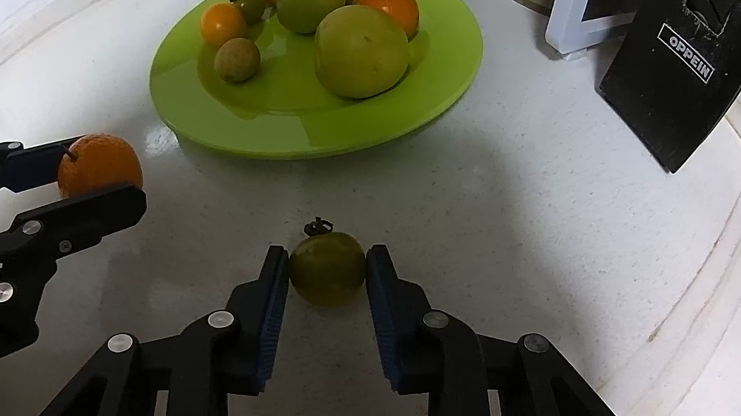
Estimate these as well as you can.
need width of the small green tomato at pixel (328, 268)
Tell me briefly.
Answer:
2.7 cm, roughly.
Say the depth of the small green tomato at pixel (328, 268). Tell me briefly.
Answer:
11.3 cm or so.
